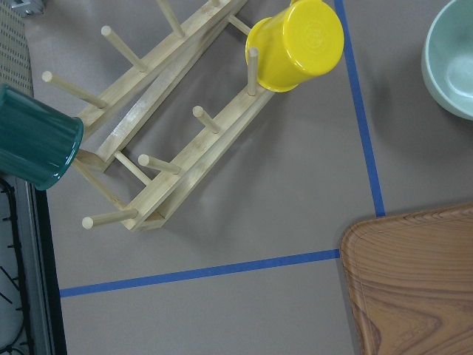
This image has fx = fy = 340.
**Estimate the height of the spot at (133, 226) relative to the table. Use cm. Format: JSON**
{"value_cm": 9.8}

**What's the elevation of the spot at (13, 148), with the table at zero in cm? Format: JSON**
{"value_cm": 15.9}

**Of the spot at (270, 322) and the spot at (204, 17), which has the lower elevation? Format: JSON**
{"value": "spot at (270, 322)"}

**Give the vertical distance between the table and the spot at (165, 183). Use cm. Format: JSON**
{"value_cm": 8.8}

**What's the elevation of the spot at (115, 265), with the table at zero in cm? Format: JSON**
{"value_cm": 0.0}

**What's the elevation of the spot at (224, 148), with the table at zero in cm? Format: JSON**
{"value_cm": 1.6}

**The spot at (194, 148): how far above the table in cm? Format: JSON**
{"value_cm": 7.6}

